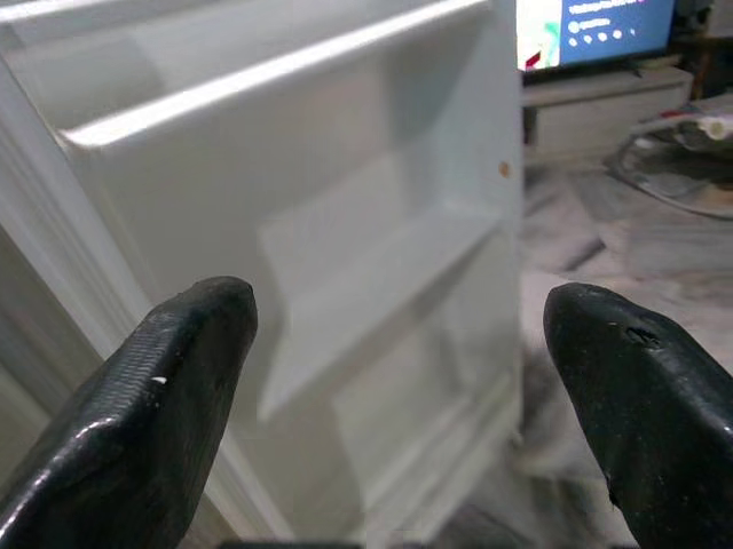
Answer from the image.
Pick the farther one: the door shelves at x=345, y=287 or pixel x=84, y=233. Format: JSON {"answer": "door shelves at x=345, y=287"}
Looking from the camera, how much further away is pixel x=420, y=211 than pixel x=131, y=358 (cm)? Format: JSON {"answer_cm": 44.8}
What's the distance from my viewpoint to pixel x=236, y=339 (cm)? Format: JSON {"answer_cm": 9.2}
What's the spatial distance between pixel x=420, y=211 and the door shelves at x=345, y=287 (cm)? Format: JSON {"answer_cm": 12.8}
